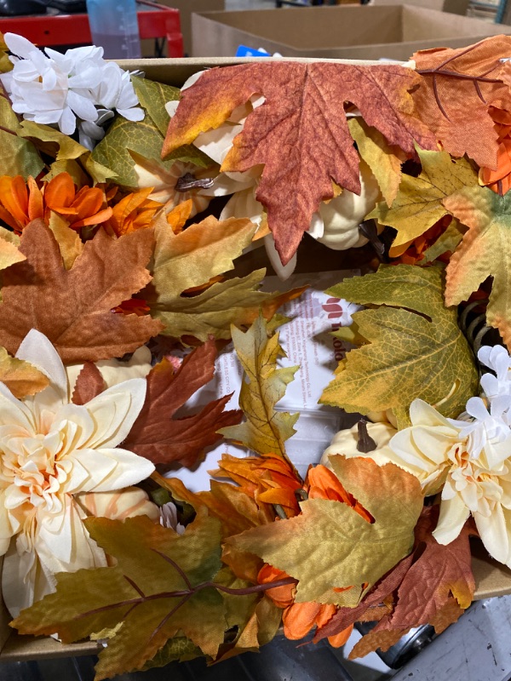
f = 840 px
the yellow maple leaf seen at (199, 270) span across ... 7.8 centimetres.
the artificial maple leaf seen at (301, 130) distance from the yellow maple leaf seen at (199, 270) ... 9.2 centimetres.
width across the artificial maple leaf seen at (301, 130) ... 13.0 centimetres.
camera depth of the yellow maple leaf seen at (199, 270) ... 46.0 centimetres.
breadth of the green maple leaf seen at (343, 532) ... 7.7 centimetres.
the white pumpkin seen at (347, 214) depth estimate ... 46.3 centimetres.
